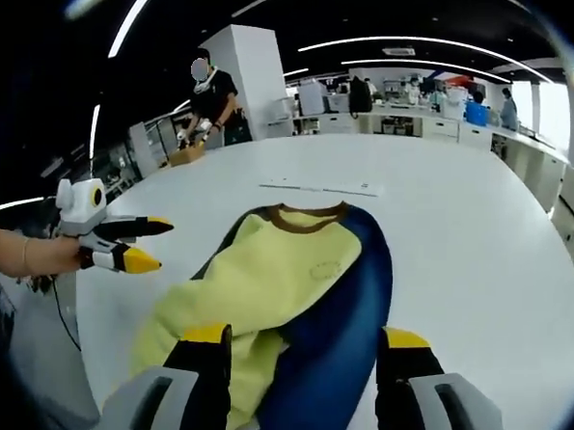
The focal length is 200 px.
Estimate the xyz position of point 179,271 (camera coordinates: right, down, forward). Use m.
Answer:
(-0.174, 0.087, 0.288)

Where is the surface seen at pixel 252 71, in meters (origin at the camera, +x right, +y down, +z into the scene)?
(-0.539, -2.112, 2.438)

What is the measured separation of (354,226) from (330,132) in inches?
86.02

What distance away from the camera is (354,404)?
93 millimetres

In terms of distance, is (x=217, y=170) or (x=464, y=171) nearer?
(x=464, y=171)

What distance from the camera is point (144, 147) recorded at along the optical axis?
441.0 cm

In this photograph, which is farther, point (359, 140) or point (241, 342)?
point (359, 140)

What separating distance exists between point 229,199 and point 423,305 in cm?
45.2

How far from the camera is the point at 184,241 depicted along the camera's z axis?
366 mm

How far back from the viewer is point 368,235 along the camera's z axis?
0.784ft

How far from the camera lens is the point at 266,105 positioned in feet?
8.941

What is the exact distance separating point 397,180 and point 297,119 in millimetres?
2306

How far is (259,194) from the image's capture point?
471 millimetres

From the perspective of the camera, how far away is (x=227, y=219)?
399 millimetres

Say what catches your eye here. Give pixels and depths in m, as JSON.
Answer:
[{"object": "table", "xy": [466, 214], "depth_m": 0.247}, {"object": "pale strip", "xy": [321, 187], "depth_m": 0.427}]

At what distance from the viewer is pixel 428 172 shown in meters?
0.400

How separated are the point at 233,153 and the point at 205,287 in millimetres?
962

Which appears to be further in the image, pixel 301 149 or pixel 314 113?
pixel 314 113
